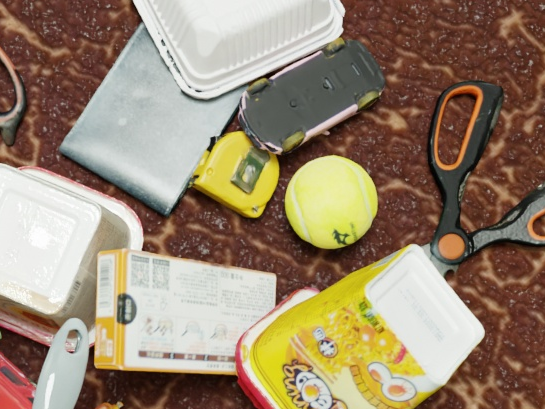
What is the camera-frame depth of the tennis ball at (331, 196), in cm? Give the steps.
Edge pixels: (283, 201), (378, 201)
Physical size across the view ≈ 6.7 cm
Apparent size = 378 − 283 = 95 px
Focal length ≈ 920 px
Depth = focal length × physical size ÷ apparent size = 920 × 6.7 ÷ 95 = 64.9 cm
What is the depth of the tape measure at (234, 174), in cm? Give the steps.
Edge pixels: (204, 152), (274, 192)
Physical size across the view ≈ 5.8 cm
Apparent size = √((274 − 204)² + (192 − 152)²) = 81 px
Depth = focal length × physical size ÷ apparent size = 920 × 5.8 ÷ 81 = 65.9 cm
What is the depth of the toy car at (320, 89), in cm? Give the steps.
Edge pixels: (245, 133), (374, 59)
Physical size across the view ≈ 10.8 cm
Apparent size = √((374 − 245)² + (133 − 59)²) = 149 px
Depth = focal length × physical size ÷ apparent size = 920 × 10.8 ÷ 149 = 66.7 cm
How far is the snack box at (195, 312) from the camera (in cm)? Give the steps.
Edge pixels: (96, 305), (275, 305)
Physical size across the view ≈ 12.1 cm
Apparent size = 275 − 96 = 179 px
Depth = focal length × physical size ÷ apparent size = 920 × 12.1 ÷ 179 = 62.2 cm
